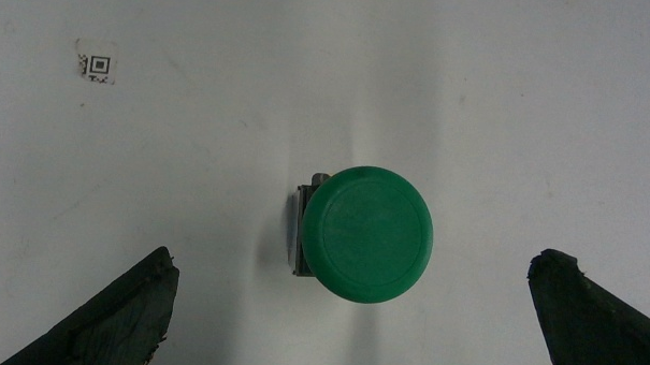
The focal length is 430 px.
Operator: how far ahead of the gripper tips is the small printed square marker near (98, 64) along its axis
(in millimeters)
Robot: That'd be 106 millimeters.
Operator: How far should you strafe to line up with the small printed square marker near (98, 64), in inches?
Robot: I'd say 4.1 inches to the left.
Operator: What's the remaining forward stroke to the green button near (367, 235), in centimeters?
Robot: 1.5 centimeters from the fingertips.
